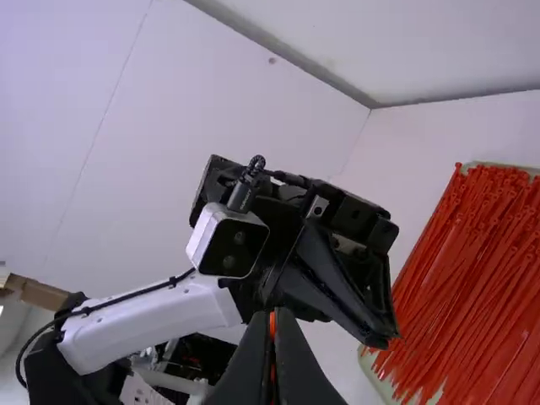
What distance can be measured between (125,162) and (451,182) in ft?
2.313

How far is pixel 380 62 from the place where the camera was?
0.675 metres

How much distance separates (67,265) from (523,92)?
1005 millimetres

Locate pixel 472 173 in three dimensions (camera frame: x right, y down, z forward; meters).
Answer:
(0.306, -0.050, 0.498)

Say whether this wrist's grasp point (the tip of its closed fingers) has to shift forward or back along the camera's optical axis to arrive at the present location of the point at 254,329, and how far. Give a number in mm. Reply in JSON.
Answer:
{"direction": "back", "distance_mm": 17}

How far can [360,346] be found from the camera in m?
0.571

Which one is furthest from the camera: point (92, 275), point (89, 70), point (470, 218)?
point (92, 275)

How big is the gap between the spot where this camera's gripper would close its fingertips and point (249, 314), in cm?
23.9

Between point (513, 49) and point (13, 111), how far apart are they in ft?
3.136

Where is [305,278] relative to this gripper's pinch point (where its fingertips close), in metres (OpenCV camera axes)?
(0.022, 0.013, 0.124)

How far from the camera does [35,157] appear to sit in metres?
0.762

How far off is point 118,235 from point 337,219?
2.481 ft

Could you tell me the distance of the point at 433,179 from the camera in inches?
23.00

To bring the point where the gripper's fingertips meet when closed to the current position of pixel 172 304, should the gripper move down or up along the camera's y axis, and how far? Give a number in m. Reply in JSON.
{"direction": "down", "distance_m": 0.061}

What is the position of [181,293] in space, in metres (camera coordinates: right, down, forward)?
(-0.089, 0.086, 0.329)

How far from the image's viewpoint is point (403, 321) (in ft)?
1.659

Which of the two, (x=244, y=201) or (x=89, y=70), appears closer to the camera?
(x=244, y=201)

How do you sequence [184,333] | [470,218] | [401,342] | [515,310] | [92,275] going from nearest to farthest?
[184,333], [515,310], [470,218], [401,342], [92,275]

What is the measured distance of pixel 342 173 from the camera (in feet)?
3.002

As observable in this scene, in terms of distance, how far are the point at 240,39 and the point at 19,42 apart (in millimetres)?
482

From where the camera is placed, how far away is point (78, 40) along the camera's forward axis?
0.733 metres

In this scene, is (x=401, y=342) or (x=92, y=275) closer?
(x=401, y=342)

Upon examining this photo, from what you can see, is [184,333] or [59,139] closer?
[184,333]

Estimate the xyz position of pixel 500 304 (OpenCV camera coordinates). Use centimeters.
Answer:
(26.8, 11.4, 38.2)

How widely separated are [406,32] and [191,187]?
57.9cm

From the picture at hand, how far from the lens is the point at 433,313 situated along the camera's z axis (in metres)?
0.462

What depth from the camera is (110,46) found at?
0.747 m
